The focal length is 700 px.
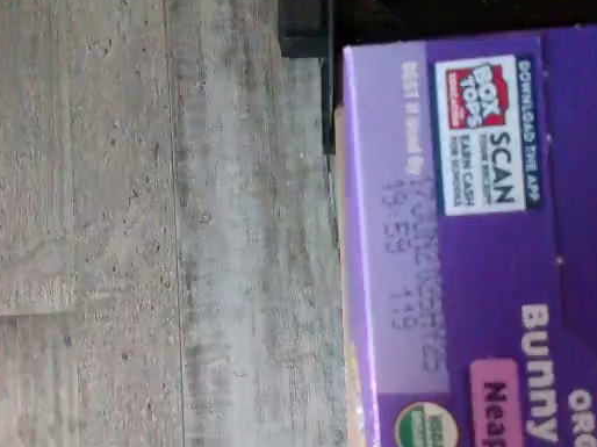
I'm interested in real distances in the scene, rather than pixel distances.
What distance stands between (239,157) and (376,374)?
0.29m

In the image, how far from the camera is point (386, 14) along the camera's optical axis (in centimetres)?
27.4

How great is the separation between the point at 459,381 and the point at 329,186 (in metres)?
0.28

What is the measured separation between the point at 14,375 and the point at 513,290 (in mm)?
341

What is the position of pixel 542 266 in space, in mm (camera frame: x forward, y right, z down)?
(109, 38, 7)

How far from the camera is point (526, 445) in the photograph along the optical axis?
0.11 metres

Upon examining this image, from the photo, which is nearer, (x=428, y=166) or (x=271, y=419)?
(x=428, y=166)

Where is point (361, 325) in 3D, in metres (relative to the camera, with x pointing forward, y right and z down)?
(0.121, 0.011, 0.018)

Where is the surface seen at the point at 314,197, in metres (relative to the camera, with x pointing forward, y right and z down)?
(0.390, 0.009, -0.014)

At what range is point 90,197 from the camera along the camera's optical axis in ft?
1.28

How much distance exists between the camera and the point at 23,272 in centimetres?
38.9

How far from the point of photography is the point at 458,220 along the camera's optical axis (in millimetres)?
111

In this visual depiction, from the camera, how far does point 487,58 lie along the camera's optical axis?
0.11m

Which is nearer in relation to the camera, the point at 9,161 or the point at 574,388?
the point at 574,388

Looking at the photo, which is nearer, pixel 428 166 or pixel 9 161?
pixel 428 166

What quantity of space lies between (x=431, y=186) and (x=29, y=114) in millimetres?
337

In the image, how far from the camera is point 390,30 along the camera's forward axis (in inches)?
11.45

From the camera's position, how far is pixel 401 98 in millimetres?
113

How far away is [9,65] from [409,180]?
34.9 cm

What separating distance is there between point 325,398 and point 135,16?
238 mm

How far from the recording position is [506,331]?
0.358 feet
